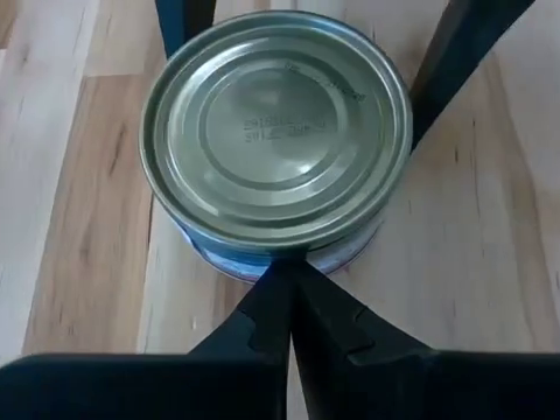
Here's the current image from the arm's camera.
Question: quick q: the surface at 67,74 under 240 millimeters from the cam?
Answer: yes

Question: How far off is the surface at 420,19 from whoever took this picture, in mm? Reply in plain English.
Answer: The camera is 167 millimeters from the surface at 420,19.

Question: Guess how far the surface at 121,196 is from the lens. In mm, please. Reply in plain English.
Answer: 148 millimeters.

Question: What's the z-distance of the surface at 515,109 from the camera, in mm? Reply in plain English.
Answer: It's about 150 millimeters away.

Question: Is the surface at 335,168 farther from the camera than the surface at 494,90, or is it the other way around? Reply in plain English.
Answer: the surface at 494,90

Question: Can you tell how far the surface at 179,131 is from the camera, in mm? Reply in plain English.
Answer: It's about 105 millimeters away.

